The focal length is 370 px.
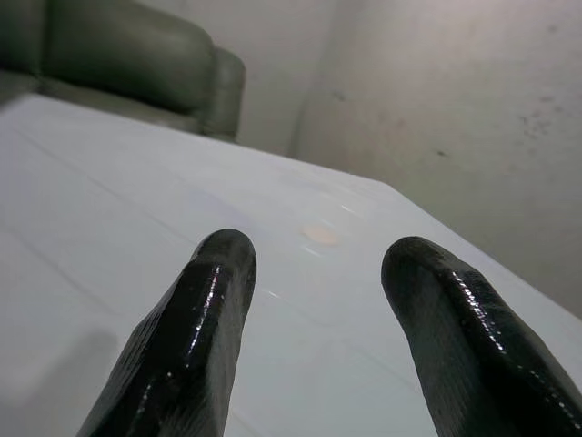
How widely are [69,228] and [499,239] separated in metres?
0.879

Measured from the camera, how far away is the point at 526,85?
869mm

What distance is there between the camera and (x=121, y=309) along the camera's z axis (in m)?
0.232

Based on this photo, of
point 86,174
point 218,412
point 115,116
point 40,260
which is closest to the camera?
point 218,412

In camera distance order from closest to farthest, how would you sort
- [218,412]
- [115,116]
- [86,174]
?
[218,412] < [86,174] < [115,116]

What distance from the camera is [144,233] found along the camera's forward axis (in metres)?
0.327

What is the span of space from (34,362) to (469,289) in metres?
0.203

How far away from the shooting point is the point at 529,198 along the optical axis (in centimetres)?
83.8

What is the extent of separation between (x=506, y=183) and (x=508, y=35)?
1.229 feet

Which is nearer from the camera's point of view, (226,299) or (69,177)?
(226,299)

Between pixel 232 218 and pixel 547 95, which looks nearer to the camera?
pixel 232 218

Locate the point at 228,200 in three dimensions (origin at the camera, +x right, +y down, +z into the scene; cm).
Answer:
(-8.7, -2.1, 47.5)

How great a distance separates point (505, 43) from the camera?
0.921 metres

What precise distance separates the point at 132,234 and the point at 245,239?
0.837 feet

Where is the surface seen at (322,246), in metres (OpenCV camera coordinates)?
(0.031, 0.035, 0.442)

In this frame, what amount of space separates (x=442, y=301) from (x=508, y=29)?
1.095 metres

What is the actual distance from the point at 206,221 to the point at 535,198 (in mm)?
772

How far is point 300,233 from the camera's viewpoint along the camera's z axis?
45.6 cm

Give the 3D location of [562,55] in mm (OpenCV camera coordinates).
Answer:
(591, -358, 821)

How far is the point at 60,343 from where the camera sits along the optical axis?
194 millimetres

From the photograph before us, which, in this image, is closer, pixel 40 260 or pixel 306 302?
pixel 40 260

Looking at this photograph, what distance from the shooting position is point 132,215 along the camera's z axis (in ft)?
1.149

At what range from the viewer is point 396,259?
9.8 centimetres
